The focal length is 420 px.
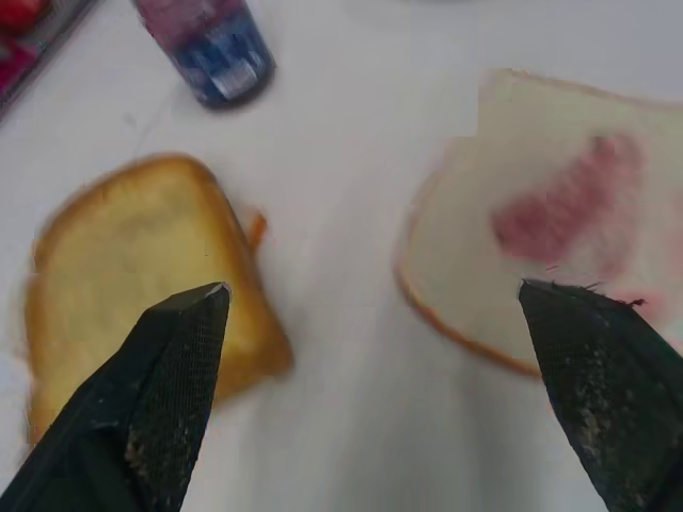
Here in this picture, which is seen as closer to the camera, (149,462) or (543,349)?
(149,462)

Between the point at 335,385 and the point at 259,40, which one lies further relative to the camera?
the point at 259,40

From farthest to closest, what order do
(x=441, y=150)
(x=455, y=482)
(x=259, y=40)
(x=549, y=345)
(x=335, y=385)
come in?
(x=259, y=40), (x=441, y=150), (x=335, y=385), (x=455, y=482), (x=549, y=345)

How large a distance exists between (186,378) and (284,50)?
258 millimetres

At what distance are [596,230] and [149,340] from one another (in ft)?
0.52

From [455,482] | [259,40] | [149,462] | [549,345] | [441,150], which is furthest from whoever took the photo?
[259,40]

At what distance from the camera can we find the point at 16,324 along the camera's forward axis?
0.22 m

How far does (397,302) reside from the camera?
0.18 metres

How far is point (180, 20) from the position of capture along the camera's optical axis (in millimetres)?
211

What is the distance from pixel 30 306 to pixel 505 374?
207 mm

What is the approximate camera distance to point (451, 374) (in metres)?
0.16

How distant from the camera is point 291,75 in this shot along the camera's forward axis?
0.27m

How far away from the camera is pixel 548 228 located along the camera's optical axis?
0.16m

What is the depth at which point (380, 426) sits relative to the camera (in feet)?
0.52

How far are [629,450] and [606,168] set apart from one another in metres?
0.14

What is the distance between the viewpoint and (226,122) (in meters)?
0.26

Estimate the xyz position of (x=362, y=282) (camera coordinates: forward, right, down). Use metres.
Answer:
(0.187, 0.009, 0.011)

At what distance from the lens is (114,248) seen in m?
0.20

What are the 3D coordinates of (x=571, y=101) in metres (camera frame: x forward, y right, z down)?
(0.189, 0.104, -0.071)

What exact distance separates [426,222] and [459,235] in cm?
1.5

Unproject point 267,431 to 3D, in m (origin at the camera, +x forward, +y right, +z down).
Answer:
(0.167, -0.029, 0.069)

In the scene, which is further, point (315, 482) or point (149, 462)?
point (315, 482)

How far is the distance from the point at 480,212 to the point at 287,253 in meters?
0.09
